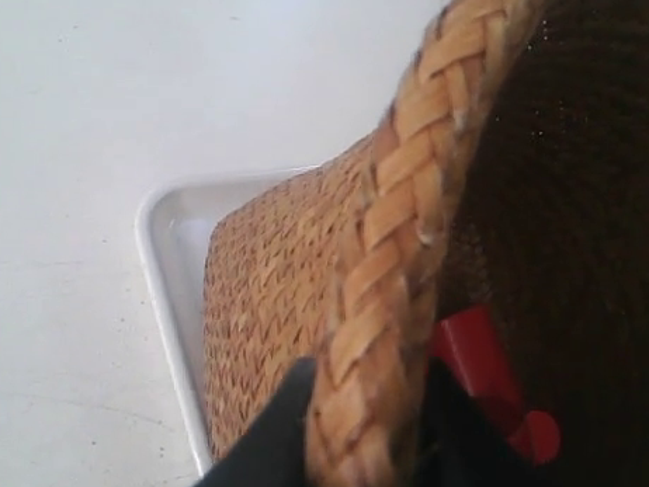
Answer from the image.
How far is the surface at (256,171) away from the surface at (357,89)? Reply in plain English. approx 11.6 centimetres
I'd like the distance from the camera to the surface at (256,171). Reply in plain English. Its depth is about 37.9 centimetres.
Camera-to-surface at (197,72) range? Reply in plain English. Maybe 40.7 centimetres.
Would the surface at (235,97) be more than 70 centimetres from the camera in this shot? no
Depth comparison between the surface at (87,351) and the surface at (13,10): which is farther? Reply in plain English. The more distant is the surface at (13,10).
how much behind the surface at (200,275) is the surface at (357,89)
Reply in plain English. It's 11.5 centimetres deeper.
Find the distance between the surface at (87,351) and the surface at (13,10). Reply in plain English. About 18.9 centimetres, straight-line.
